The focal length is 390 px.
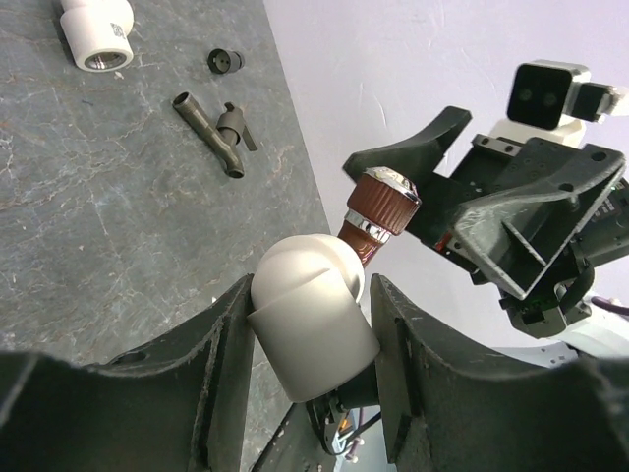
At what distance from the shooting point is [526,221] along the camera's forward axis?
21.2 cm

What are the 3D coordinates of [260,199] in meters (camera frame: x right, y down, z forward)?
(-0.078, -0.050, 0.506)

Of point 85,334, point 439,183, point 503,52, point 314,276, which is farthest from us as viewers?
point 503,52

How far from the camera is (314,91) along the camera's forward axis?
80.3 centimetres

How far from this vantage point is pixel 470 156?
297mm

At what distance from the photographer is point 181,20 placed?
0.427 metres

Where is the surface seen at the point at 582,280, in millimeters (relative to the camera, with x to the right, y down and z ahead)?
(220, 36, 320)

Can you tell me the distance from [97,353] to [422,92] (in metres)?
0.718

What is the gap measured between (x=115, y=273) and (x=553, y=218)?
0.275 m

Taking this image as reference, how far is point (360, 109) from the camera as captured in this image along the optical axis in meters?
0.786

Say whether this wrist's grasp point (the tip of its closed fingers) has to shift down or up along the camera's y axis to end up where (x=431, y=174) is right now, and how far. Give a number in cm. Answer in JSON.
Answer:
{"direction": "up", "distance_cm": 6.5}

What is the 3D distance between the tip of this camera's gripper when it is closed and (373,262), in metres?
0.687

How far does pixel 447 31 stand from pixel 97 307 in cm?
76.2

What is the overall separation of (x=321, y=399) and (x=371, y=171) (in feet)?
1.296

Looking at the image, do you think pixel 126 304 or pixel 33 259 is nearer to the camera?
pixel 33 259

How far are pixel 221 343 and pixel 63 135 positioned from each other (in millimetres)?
226

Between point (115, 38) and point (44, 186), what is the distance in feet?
0.370

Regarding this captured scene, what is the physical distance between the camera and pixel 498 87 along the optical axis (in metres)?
0.721

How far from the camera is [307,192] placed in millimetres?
709

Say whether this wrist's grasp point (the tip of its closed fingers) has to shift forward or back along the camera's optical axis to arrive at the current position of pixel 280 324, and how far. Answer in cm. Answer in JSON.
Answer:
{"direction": "back", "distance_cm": 3.3}

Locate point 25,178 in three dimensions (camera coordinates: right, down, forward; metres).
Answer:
(-0.164, -0.033, 0.211)

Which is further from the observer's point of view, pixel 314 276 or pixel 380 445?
pixel 380 445

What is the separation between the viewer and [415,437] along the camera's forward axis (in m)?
0.081

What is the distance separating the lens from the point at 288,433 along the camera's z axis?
408 millimetres

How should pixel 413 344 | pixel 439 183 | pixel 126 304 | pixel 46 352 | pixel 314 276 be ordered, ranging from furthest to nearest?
1. pixel 439 183
2. pixel 126 304
3. pixel 46 352
4. pixel 314 276
5. pixel 413 344

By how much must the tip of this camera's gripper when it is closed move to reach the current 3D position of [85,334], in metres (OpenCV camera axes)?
(-0.134, 0.038, 0.072)

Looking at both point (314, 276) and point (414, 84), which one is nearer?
point (314, 276)
